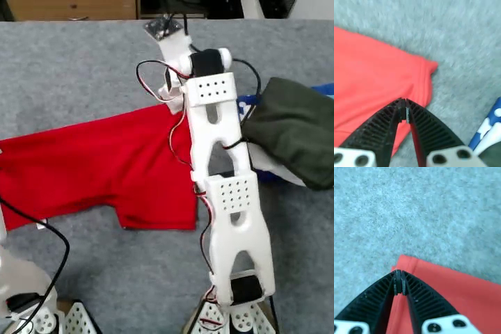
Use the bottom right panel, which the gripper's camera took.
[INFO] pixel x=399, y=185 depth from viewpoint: 0.178 m.
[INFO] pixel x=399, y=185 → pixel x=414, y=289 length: 0.126 m.
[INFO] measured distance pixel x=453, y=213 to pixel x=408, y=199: 0.053 m.
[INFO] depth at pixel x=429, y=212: 0.176 m.
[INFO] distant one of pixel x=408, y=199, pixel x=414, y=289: Pixel x=408, y=199.
